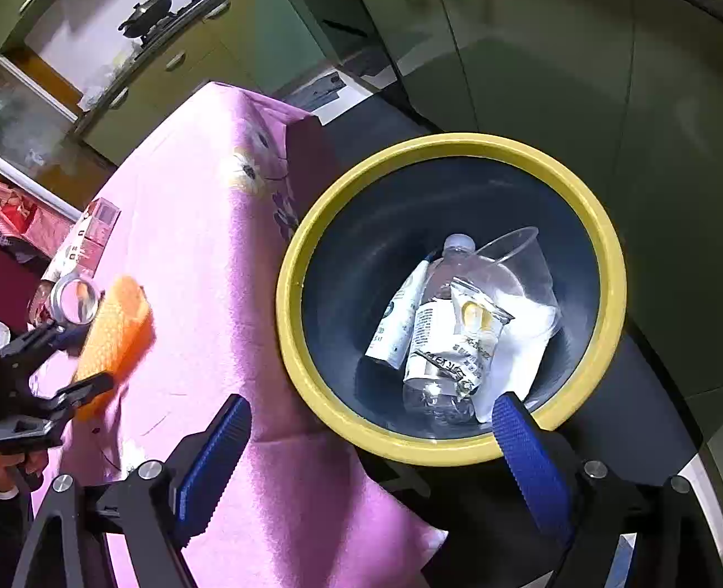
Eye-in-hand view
Would the white tube @ (399,322) be more than 200 millimeters from the camera in this shot? Write 1 for yes and 0 for no.

1

How far does the bin @ (316,233) lie from the point of view of this shot, in millimetres?

Around 264 millimeters.

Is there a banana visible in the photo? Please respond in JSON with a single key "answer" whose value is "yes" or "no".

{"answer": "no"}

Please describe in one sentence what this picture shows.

The picture shows an open gripper near a round, dark bin with a yellow rim that contains a plastic bottle and other refuse, beside a table covered with a pink cloth.

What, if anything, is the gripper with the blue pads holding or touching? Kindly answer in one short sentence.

The gripper is not holding anything.

